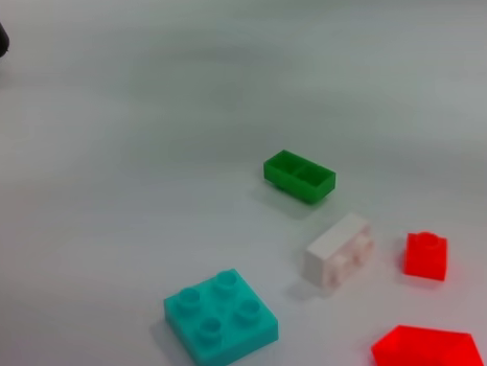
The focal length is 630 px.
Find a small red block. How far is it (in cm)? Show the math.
Pixel: (426, 257)
Endpoints: (424, 276), (429, 233)
Size in pixels = sqrt((429 - 424)**2 + (276 - 233)**2) = 43 px
Physical size ~ 1.7 cm
Distance = focal length * physical size / size in pixels = 630 * 1.7 / 43 = 24.9 cm
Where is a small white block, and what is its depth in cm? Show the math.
Pixel: (343, 249)
Endpoints: (308, 279), (369, 224)
Size in pixels = sqrt((369 - 308)**2 + (279 - 224)**2) = 82 px
Physical size ~ 3.4 cm
Distance = focal length * physical size / size in pixels = 630 * 3.4 / 82 = 26.1 cm
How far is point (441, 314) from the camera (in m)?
0.239
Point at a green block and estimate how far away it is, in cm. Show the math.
Pixel: (294, 174)
Endpoints: (264, 162), (330, 192)
Size in pixels = sqrt((330 - 264)**2 + (192 - 162)**2) = 72 px
Physical size ~ 3.4 cm
Distance = focal length * physical size / size in pixels = 630 * 3.4 / 72 = 29.8 cm
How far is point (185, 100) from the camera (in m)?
0.386
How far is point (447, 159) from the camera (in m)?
0.321
